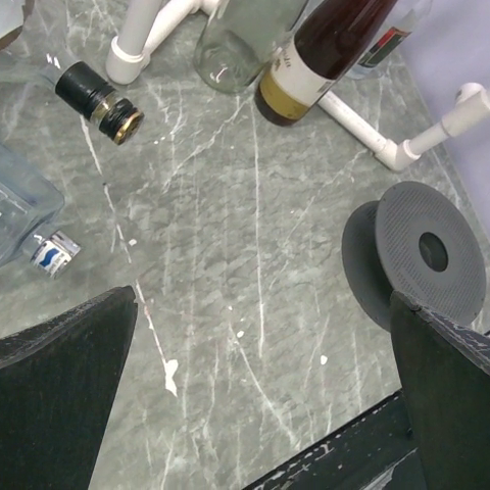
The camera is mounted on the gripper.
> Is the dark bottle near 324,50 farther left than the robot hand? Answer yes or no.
No
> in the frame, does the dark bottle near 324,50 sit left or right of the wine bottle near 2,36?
Right
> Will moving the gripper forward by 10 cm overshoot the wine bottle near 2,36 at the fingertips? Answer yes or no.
No
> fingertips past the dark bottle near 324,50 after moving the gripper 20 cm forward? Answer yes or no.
No
